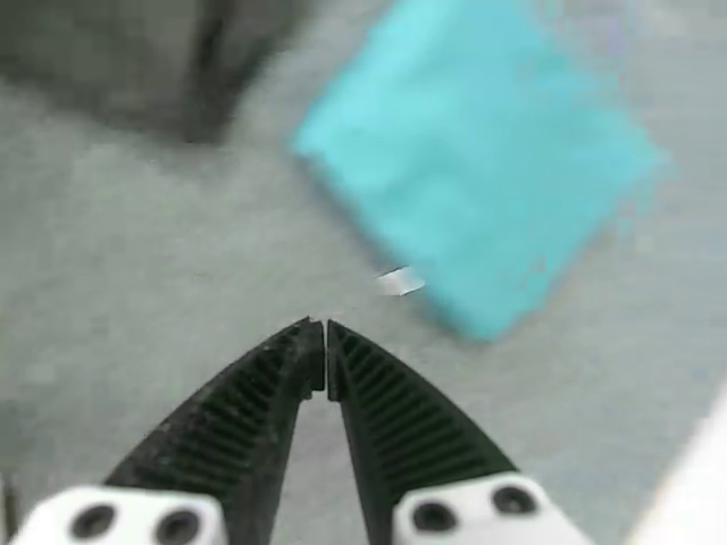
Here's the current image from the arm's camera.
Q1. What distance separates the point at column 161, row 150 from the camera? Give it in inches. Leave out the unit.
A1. 9.0

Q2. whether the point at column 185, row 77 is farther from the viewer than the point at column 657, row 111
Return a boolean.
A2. False

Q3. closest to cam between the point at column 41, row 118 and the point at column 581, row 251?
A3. point at column 41, row 118

